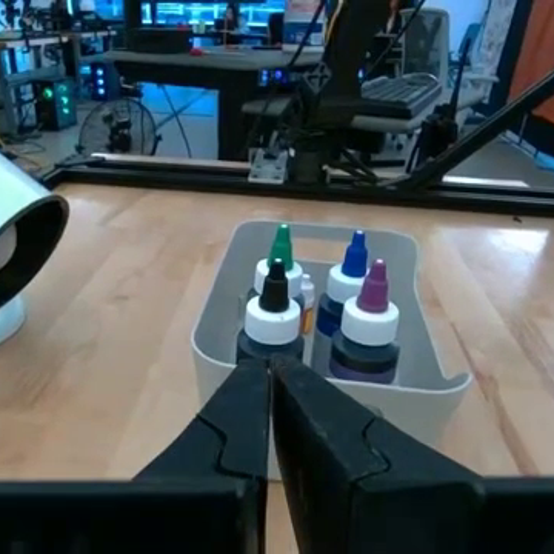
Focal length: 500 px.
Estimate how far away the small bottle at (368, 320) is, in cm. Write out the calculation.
Real size ~ 2.7 cm
Opposite edges: (343, 317), (398, 324)
Size in the image = sqrt((398 - 343)**2 + (324 - 317)**2) = 55 px
Depth = focal length * real size / size in the image = 500 * 2.7 / 55 = 24.5 cm
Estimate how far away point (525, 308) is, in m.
0.45
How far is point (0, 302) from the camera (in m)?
0.37
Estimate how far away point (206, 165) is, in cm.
79.6
